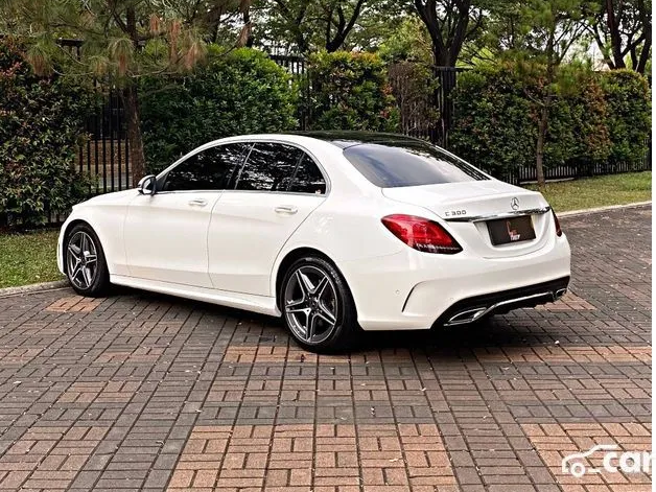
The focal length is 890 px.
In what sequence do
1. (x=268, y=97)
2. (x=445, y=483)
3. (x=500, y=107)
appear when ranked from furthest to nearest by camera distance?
1. (x=500, y=107)
2. (x=268, y=97)
3. (x=445, y=483)

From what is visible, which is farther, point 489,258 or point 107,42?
point 107,42

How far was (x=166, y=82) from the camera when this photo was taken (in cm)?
1364

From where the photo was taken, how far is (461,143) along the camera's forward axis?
1925cm

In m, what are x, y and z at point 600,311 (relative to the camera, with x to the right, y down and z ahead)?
(2.39, 0.58, 7.83)

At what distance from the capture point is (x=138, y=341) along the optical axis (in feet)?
23.0

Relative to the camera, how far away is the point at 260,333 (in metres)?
7.22

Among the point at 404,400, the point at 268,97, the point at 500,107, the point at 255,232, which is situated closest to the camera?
the point at 404,400

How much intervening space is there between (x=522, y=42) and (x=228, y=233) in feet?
41.8

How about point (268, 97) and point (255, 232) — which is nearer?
point (255, 232)

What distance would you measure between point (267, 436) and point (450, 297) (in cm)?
174

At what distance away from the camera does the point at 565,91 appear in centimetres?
1835

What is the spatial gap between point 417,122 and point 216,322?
1150 centimetres

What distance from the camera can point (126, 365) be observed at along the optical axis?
630 cm

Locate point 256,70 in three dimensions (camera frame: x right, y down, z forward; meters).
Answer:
(-1.18, -2.89, 14.58)

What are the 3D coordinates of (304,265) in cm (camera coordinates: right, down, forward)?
(-17, 15, 657)

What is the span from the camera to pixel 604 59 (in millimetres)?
35531

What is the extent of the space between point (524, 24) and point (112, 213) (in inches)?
466

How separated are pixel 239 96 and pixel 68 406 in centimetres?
952

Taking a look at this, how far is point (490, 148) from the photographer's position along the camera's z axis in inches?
761

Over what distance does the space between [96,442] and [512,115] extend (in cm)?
1627

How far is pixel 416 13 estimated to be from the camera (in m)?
34.1

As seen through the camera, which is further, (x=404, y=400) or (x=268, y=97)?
(x=268, y=97)
